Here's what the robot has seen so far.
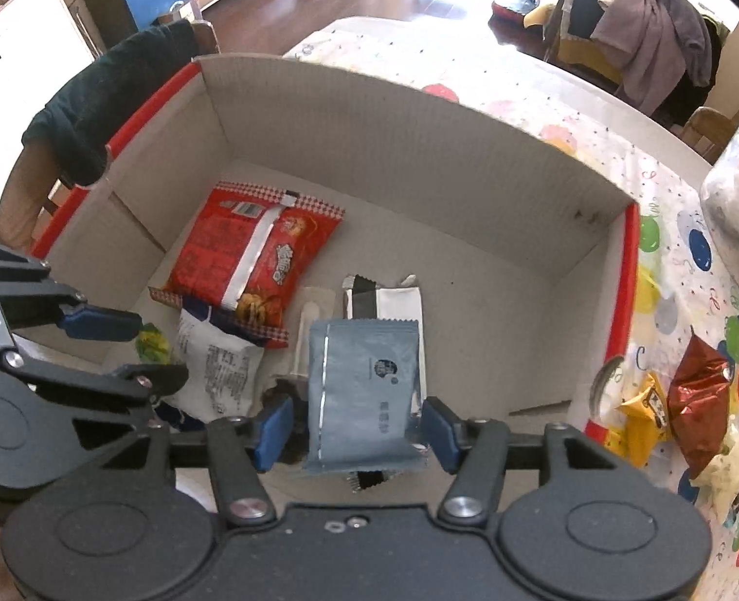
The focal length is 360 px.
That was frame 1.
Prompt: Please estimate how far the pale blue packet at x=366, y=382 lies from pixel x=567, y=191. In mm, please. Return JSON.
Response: {"result_mm": 147}

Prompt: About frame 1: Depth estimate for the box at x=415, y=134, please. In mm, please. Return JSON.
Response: {"result_mm": 187}

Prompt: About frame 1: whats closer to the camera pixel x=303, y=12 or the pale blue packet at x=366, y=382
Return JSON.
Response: {"result": "pale blue packet at x=366, y=382"}

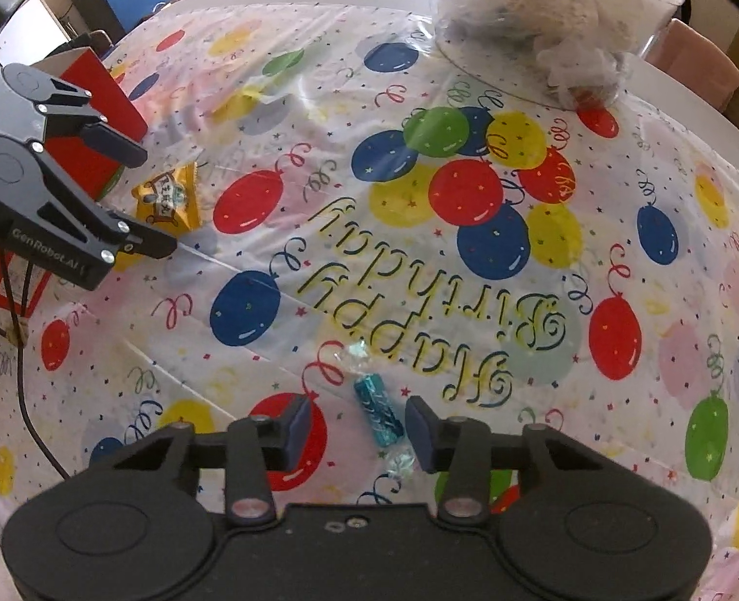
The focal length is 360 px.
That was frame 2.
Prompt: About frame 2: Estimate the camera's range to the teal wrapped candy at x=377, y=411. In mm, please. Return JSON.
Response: {"result_mm": 164}

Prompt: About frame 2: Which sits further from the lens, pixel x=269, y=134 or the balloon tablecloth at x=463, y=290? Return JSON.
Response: {"result": "pixel x=269, y=134"}

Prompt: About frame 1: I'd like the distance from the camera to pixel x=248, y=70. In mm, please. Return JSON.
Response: {"result_mm": 186}

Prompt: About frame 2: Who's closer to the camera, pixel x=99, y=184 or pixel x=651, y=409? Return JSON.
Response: {"result": "pixel x=651, y=409"}

